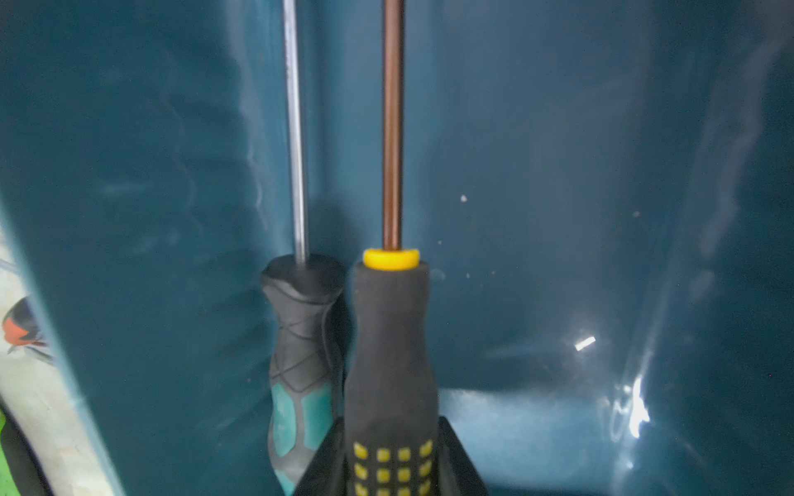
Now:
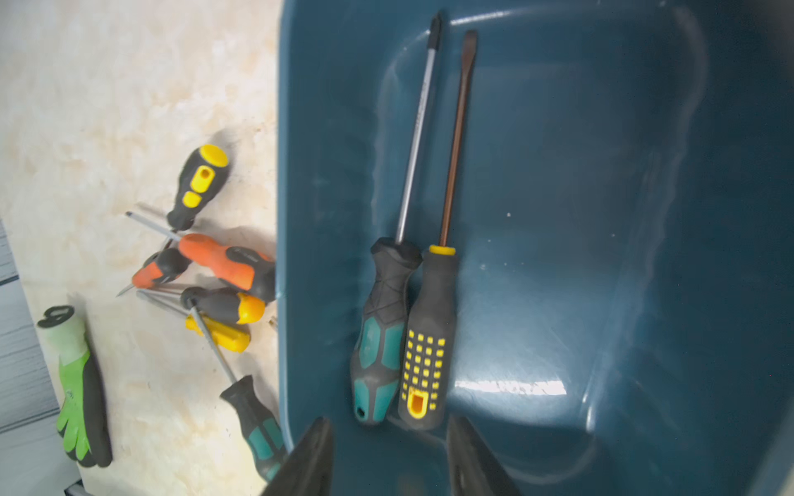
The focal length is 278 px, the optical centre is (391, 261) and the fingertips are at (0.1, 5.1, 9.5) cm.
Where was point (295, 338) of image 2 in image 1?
[140, 455]
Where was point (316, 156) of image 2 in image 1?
[95, 143]
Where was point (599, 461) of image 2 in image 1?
out of view
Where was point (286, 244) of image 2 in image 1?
[50, 315]
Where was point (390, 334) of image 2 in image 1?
[309, 405]
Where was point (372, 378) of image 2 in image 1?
[297, 469]
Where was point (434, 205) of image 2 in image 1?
[361, 191]
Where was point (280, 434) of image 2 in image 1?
out of view
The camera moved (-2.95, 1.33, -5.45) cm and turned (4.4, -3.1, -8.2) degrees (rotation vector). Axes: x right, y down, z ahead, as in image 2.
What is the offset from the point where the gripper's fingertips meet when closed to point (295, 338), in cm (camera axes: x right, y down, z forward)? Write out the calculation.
Same point in image 1: (140, 455)
Lens distortion: small
Without the rotation = (140, 455) rotated by (-4.4, 3.1, 8.2) degrees = (128, 440)
Shift in x = 128 - 295 = -167 px
Pixels from centre = 128 - 391 = -263 px
Depth = (focal length × move right - pixels from centre × move ahead) / shift = (278 × (-2.95) - (-263) × (-5.45)) / (-167) = (-820.1 - 1433.35) / (-167) = -2253.45 / (-167) = 13.5 cm
Right of the camera ≈ -4.6 cm
Down from the camera ≈ 3.5 cm
From the fingertips = (right, down, depth) - fingertips = (-4.6, 3.5, 13.5) - (0.1, 5.1, 9.5) = (-4.7, -1.6, 4.0) cm
Would closing now pinch that exact spot? no
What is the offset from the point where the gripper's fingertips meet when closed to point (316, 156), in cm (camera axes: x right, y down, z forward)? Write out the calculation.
Same point in image 1: (95, 143)
Lens distortion: small
Without the rotation = (95, 143) rotated by (-4.4, 3.1, 8.2) degrees = (150, 136)
Shift in x = 150 - 316 = -166 px
Pixels from centre = 150 - 391 = -241 px
Depth = (focal length × move right - pixels from centre × move ahead) / shift = (278 × (-2.95) - (-241) × (-5.45)) / (-166) = (-820.1 - 1313.45) / (-166) = -2133.55 / (-166) = 12.9 cm
Right of the camera ≈ -3.4 cm
Down from the camera ≈ -4.6 cm
From the fingertips = (right, down, depth) - fingertips = (-3.4, -4.6, 12.9) - (0.1, 5.1, 9.5) = (-3.5, -9.7, 3.4) cm
Would closing now pinch that exact spot? no
